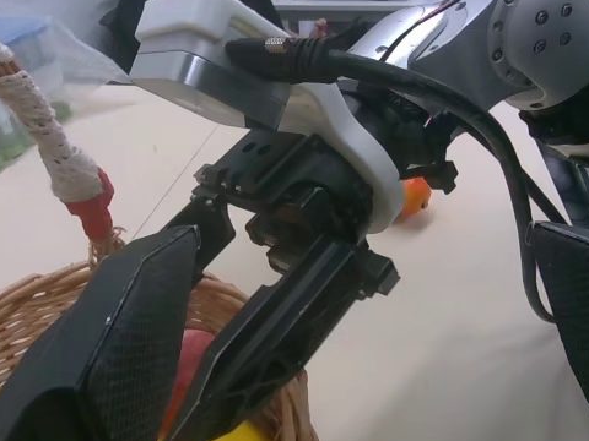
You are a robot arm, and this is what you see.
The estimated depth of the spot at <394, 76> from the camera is 13.1 cm.
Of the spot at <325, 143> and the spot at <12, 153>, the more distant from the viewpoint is the spot at <12, 153>.
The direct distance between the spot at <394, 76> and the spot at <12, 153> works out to 69.7 cm.
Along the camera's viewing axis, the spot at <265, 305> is 13.6 cm out.
